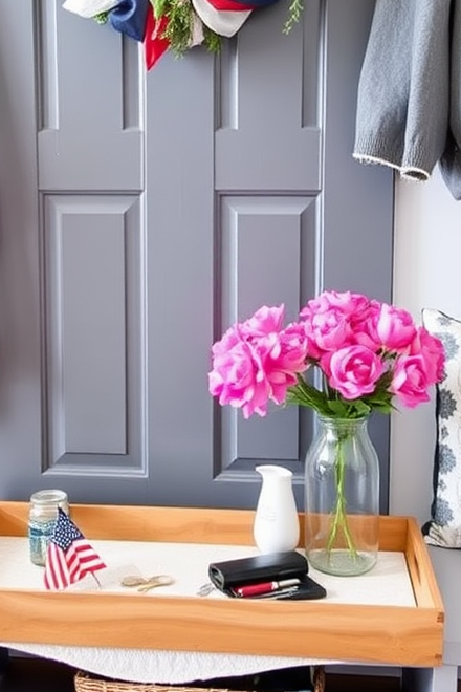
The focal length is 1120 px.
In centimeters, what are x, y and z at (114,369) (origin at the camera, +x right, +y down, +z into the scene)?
(-25, 5, 239)

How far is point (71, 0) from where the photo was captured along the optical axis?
215cm

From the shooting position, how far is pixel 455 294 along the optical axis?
234 cm

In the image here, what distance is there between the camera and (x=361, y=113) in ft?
6.90

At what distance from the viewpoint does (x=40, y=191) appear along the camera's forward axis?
234 cm

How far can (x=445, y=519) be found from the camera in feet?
7.34

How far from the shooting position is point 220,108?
228 cm

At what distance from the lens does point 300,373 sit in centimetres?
204

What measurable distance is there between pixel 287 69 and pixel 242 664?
1.14 meters

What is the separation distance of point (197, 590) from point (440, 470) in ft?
1.80

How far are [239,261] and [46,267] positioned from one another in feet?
1.36

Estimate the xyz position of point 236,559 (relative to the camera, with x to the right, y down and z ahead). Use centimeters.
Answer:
(1, 39, 208)

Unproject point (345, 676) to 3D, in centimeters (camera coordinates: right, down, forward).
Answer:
(24, 69, 239)

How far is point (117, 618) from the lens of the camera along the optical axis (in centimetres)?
191

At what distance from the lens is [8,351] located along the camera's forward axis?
2.40 metres

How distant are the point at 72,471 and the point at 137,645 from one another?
0.59 meters

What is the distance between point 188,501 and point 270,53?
950 millimetres

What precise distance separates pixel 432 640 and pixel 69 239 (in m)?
1.08
